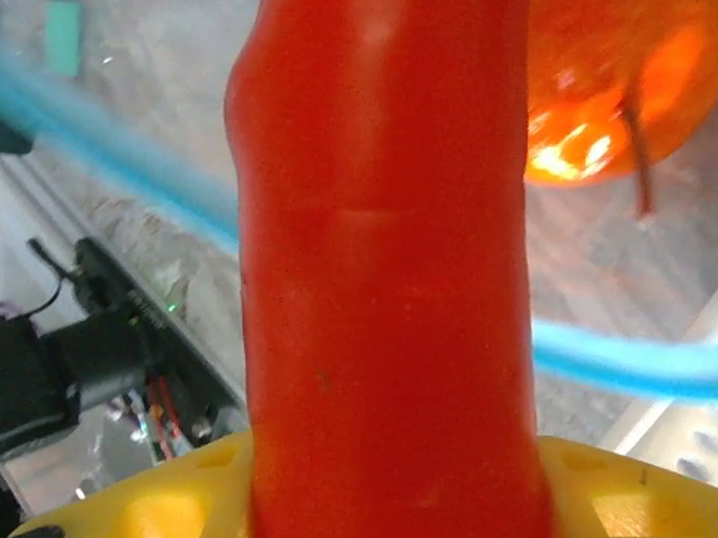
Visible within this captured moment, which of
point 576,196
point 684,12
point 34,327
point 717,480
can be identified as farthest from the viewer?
point 34,327

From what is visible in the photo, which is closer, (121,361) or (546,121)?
(546,121)

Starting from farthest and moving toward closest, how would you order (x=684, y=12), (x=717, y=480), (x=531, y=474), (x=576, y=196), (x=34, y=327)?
(x=34, y=327) → (x=576, y=196) → (x=717, y=480) → (x=684, y=12) → (x=531, y=474)

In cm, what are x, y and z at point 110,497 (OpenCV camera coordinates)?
(-3.0, 2.8, 7.5)

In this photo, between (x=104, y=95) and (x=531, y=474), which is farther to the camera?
(x=104, y=95)

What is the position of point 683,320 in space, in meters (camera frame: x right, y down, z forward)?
(0.111, 0.018, 0.192)

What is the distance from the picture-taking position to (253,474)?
0.077 meters

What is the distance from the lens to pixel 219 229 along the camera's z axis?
14.26 inches

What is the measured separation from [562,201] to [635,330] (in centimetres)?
5.4

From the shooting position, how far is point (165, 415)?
46.2 centimetres

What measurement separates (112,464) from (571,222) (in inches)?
20.95

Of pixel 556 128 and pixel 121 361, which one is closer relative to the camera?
pixel 556 128

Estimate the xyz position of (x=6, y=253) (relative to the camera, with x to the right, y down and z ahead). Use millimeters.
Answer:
(-367, -17, 629)

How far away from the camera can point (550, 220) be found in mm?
215

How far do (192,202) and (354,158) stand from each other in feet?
1.110

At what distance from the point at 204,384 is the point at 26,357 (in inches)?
4.34

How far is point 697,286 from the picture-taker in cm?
18.6

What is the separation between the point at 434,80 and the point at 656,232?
0.167 metres

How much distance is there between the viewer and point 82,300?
0.506m

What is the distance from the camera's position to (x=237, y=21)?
0.300 m

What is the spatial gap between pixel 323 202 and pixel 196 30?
31.1 centimetres

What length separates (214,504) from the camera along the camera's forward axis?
0.072 meters

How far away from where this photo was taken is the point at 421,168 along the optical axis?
5.2cm
